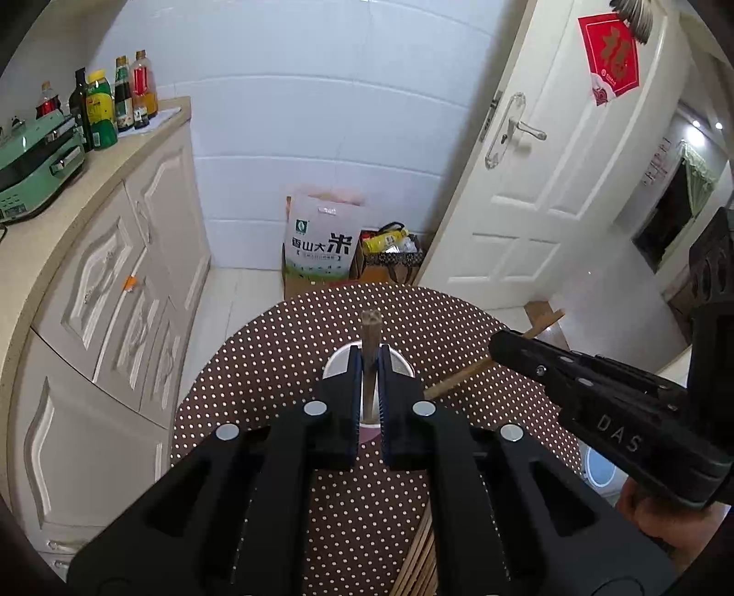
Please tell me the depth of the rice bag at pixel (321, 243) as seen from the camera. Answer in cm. 92.6
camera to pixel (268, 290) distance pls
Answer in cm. 115.4
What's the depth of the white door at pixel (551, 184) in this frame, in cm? 75.5
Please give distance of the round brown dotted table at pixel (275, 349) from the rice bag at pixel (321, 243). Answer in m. 0.649
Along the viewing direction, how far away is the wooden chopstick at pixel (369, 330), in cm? 12.7
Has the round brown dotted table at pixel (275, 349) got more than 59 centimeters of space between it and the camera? No.
